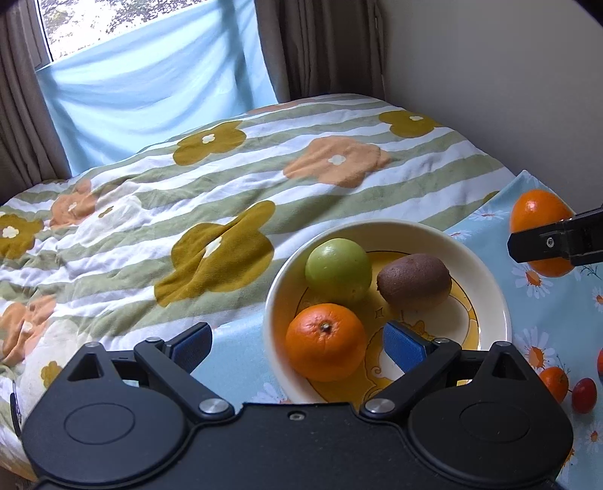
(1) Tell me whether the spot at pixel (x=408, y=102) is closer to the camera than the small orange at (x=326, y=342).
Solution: no
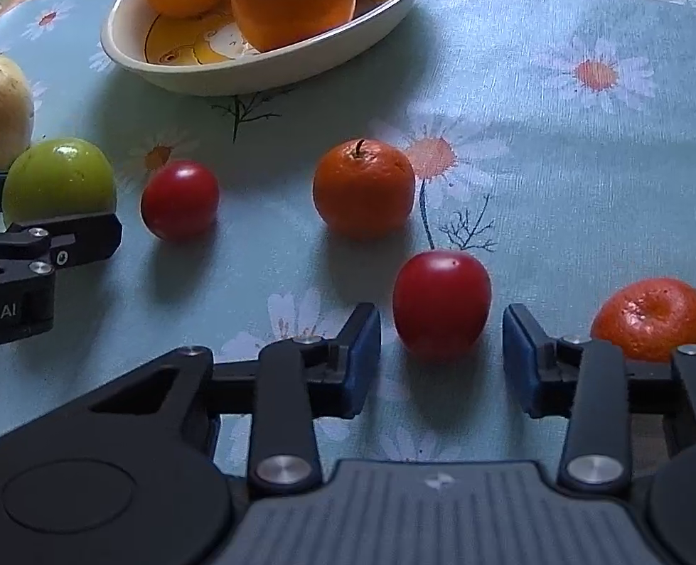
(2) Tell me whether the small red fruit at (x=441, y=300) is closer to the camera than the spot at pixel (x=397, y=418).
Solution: yes
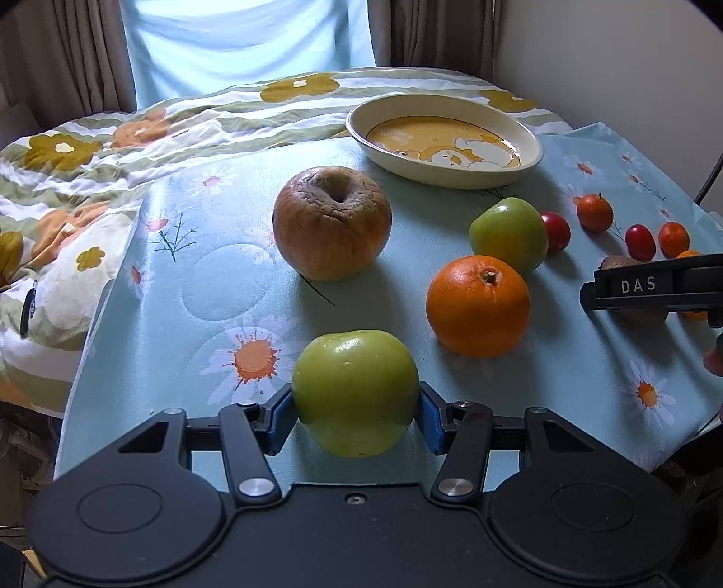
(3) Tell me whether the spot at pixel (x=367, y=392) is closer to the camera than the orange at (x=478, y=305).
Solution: yes
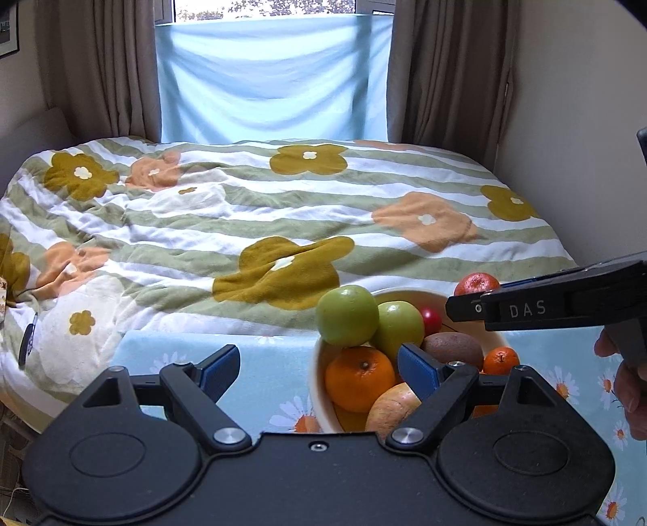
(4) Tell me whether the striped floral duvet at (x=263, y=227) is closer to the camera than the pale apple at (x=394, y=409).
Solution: no
